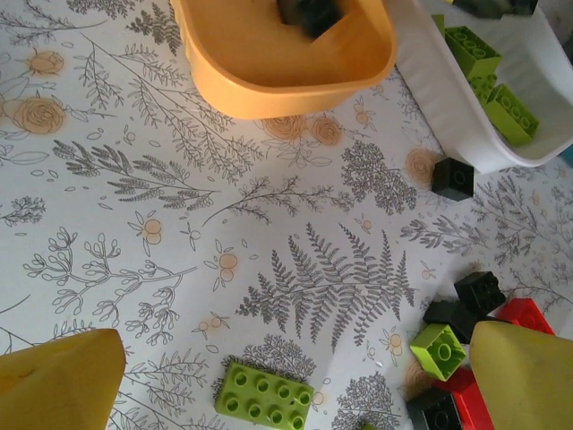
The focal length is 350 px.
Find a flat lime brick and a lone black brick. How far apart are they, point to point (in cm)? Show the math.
Flat lime brick: pixel (264, 394), depth ≈ 23.8 cm
Lone black brick: pixel (454, 177), depth ≈ 32.4 cm
Gap across the image ≈ 23.3 cm
Depth gap = 32.4 - 23.8 = 8.6 cm
Straight-line distance = √(gap across the image² + depth gap²) = √(23.3² + 8.6²) = 24.8 cm
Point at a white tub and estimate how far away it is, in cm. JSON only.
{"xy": [448, 107], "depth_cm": 31.9}
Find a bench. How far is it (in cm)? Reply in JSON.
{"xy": [135, 225], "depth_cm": 23.8}
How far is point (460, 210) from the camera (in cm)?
34.8
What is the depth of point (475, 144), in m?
0.31
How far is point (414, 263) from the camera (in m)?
0.32
